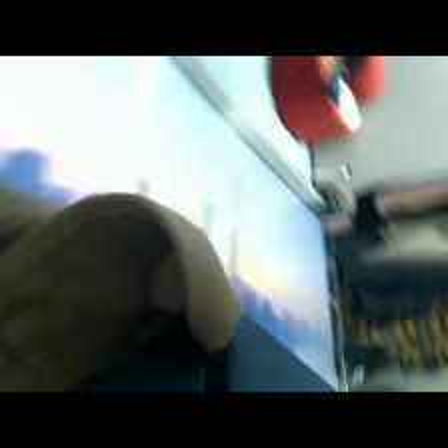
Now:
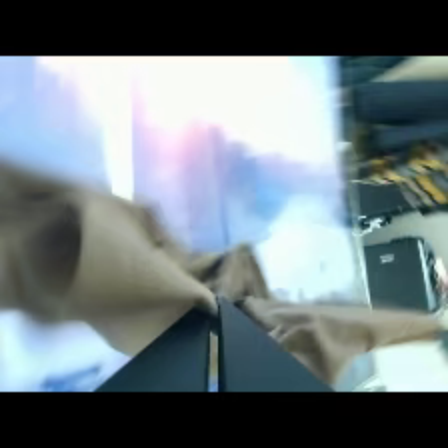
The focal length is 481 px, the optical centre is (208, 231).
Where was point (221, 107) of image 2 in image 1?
[257, 272]
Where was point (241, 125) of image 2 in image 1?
[270, 288]
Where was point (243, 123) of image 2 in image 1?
[271, 286]
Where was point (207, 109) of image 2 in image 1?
[248, 273]
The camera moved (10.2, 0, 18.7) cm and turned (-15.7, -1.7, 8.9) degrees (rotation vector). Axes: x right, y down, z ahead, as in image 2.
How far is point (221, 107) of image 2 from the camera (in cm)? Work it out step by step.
Match in image 1: (257, 272)
Lens distortion: small
Corrected for the turn = (257, 272) rotated by (15.7, 1.7, -8.9) degrees = (268, 130)
Disparity in x = 268 - 221 = 47 px
Pixels from centre = 268 - 208 = 60 px
Depth = (focal length * move right - pixels from centre * move ahead) / disparity = (481 * 10.2 - 60 * 18.7) / 47 = (4906.2 - 1122) / 47 = 3784.2 / 47 = 80.5 cm
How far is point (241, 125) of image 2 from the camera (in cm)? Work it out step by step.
Match in image 1: (270, 288)
Lens distortion: small
Corrected for the turn = (270, 288) rotated by (15.7, 1.7, -8.9) degrees = (283, 144)
Disparity in x = 283 - 241 = 42 px
Pixels from centre = 283 - 208 = 75 px
Depth = (focal length * move right - pixels from centre * move ahead) / disparity = (481 * 10.2 - 75 * 18.7) / 42 = (4906.2 - 1402.5) / 42 = 3503.7 / 42 = 83.4 cm
